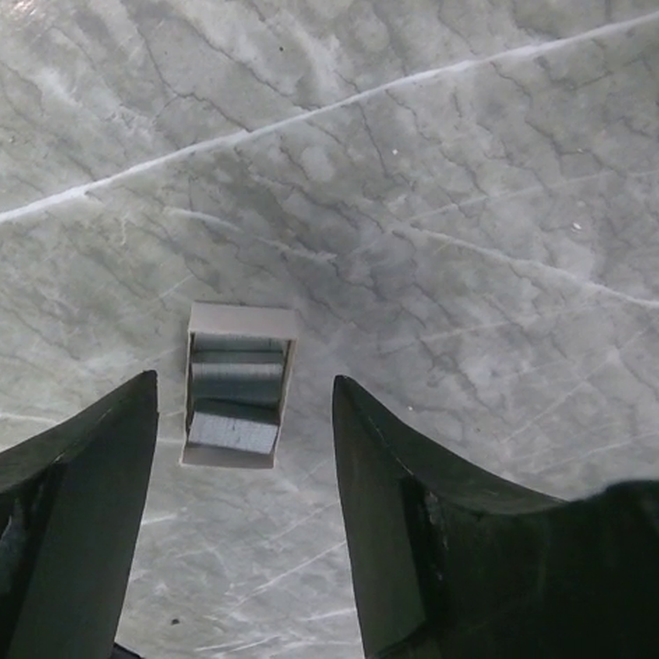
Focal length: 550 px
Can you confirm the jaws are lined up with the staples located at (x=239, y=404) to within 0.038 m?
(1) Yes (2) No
1
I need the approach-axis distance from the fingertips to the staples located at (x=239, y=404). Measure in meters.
0.006 m.
